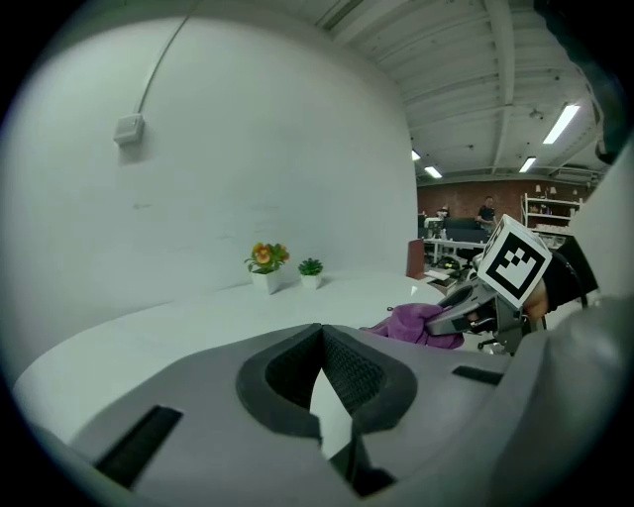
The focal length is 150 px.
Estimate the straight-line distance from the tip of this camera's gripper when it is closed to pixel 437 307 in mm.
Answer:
201

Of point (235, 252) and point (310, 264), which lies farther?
point (235, 252)

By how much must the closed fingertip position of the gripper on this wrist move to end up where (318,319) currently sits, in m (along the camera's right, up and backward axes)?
(-0.009, -0.089, -0.189)

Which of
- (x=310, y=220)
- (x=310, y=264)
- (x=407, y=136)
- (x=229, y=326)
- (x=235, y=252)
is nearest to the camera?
(x=229, y=326)

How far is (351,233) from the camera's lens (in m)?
0.787

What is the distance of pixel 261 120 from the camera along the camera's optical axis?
0.445m

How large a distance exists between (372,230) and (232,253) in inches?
30.79

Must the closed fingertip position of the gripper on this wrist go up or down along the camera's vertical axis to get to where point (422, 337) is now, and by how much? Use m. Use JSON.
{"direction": "down", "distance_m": 0.081}

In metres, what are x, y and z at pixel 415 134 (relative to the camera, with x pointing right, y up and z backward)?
(1.781, 2.179, -2.040)

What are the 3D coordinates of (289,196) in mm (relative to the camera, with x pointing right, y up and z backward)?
(-115, 220, -566)

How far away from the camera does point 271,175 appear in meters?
0.513

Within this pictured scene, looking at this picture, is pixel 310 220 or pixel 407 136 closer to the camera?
pixel 310 220

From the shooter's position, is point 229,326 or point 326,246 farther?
point 326,246

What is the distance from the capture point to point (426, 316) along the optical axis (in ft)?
0.615

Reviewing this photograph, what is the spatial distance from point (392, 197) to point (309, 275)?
95.4 cm

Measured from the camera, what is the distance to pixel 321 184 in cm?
64.4

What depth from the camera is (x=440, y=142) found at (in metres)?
2.096

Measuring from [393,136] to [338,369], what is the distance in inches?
59.49

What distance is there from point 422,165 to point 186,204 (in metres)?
4.961

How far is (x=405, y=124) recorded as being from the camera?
1.124 meters

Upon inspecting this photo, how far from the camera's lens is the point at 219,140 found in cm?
38.2

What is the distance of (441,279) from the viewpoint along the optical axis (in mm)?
1038

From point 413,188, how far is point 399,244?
0.614 meters

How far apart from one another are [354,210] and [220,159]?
0.651 metres

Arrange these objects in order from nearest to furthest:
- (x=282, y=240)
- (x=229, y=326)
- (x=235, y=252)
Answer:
1. (x=229, y=326)
2. (x=235, y=252)
3. (x=282, y=240)

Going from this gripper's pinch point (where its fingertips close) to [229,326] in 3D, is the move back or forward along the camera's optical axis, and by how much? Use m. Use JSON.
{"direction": "forward", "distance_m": 0.165}

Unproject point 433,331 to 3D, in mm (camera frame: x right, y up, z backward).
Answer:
(171, -119, -176)
